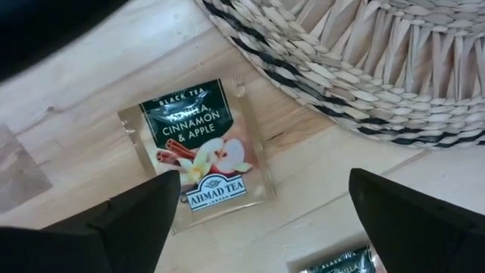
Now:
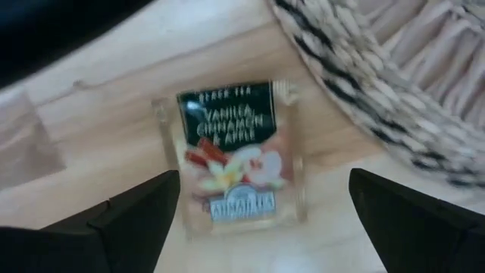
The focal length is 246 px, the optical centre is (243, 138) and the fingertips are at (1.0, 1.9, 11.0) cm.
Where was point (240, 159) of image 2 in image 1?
[206, 151]
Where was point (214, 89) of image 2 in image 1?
[171, 93]
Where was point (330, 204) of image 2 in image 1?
[294, 179]
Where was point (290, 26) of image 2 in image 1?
[227, 29]
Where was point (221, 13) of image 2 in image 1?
[166, 27]
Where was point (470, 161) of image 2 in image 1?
[408, 121]
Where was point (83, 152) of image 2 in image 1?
[66, 170]
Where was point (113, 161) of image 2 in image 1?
[94, 173]
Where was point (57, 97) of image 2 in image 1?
[34, 124]
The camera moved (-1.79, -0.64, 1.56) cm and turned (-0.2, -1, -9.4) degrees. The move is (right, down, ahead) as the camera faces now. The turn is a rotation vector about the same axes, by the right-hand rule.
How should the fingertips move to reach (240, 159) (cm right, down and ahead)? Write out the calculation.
Match in image 1: (206, 151)
Lens distortion: small
Corrected for the turn = (206, 151) rotated by (0.2, 1, 9.4) degrees = (209, 144)
Shift in x = 209 - 240 = -31 px
Pixels from centre = 209 - 243 = -34 px
Depth = (focal length * move right - pixels from centre * move ahead) / shift = (246 * (-1.79) - (-34) * 1.56) / (-31) = (-440.34 - (-53.04)) / (-31) = -387.3 / (-31) = 12.5 cm
Right of the camera = (x - centre x) * depth / focal length = (240 - 243) * 12.5 / 246 = -0.2 cm
Down from the camera = (y - centre y) * depth / focal length = (159 - 138) * 12.5 / 246 = 1.1 cm
Offset = (right, down, depth) - fingertips = (-0.2, 1.1, 12.5) - (1.0, 1.9, 11.0) = (-1.2, -0.8, 1.5) cm
If I closed now, would that point be between the fingertips? no
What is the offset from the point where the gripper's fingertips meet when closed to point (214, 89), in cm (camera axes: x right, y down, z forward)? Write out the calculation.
Match in image 1: (171, 93)
Lens distortion: small
Corrected for the turn = (171, 93) rotated by (0.2, 1, 9.4) degrees = (184, 82)
Shift in x = 184 - 214 = -30 px
Pixels from centre = 184 - 243 = -59 px
Depth = (focal length * move right - pixels from centre * move ahead) / shift = (246 * (-1.79) - (-59) * 1.56) / (-30) = (-440.34 - (-92.04)) / (-30) = -348.3 / (-30) = 11.6 cm
Right of the camera = (x - centre x) * depth / focal length = (214 - 243) * 11.6 / 246 = -1.4 cm
Down from the camera = (y - centre y) * depth / focal length = (89 - 138) * 11.6 / 246 = -2.3 cm
Offset = (right, down, depth) - fingertips = (-1.4, -2.3, 11.6) - (1.0, 1.9, 11.0) = (-2.4, -4.2, 0.6) cm
If I closed now, would that point be between the fingertips? no
